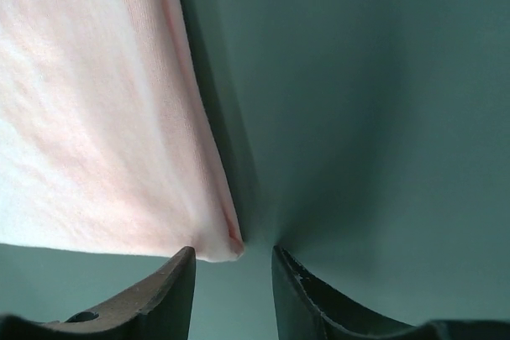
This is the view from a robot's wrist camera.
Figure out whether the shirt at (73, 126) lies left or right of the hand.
Pretty sure it's left.

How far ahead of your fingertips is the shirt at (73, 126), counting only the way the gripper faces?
It's 49 millimeters.

